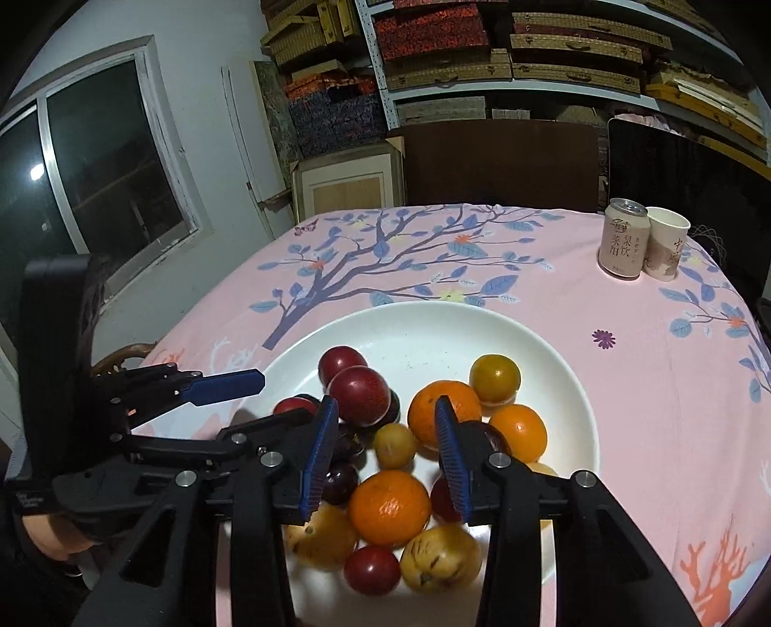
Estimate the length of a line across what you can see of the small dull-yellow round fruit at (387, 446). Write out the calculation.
Real span: about 2.8 cm
Opposite edges: (372, 446), (417, 446)
Span in the image = 417 - 372 = 45 px
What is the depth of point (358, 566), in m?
0.115
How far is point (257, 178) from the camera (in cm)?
128.3
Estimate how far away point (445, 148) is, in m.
1.052
